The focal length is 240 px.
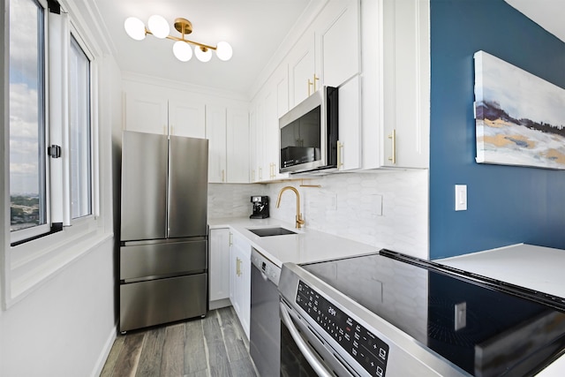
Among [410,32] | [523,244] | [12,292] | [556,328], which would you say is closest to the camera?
[556,328]

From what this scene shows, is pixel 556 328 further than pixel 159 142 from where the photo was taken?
No

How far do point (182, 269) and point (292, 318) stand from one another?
162cm

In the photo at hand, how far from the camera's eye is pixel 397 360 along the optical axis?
548 millimetres

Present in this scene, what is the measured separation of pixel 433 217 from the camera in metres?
1.18

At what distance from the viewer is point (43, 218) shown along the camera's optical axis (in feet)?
3.87

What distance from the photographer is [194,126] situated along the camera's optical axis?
2799mm

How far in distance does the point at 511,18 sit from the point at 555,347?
1868mm

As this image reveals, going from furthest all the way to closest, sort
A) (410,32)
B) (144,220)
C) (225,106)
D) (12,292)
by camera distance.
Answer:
(225,106), (144,220), (410,32), (12,292)

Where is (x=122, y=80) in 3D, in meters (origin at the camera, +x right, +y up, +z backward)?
(-1.67, 1.12, -2.47)

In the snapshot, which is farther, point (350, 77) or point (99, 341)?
point (99, 341)

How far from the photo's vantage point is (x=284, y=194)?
8.95ft

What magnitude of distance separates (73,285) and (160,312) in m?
1.07

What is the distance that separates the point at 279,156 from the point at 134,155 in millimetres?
1276

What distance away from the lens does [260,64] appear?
2.34 m

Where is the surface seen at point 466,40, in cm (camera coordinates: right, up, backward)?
(100, 80, -128)

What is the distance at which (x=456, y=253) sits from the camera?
1.24m

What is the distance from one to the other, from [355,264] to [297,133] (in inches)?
36.8

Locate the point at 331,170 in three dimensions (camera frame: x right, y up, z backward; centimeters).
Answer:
(30, 11, -147)

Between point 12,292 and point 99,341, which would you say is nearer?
point 12,292

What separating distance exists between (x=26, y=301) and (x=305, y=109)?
159 centimetres

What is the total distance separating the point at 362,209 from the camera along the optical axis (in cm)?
157

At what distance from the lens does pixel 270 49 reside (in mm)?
2090
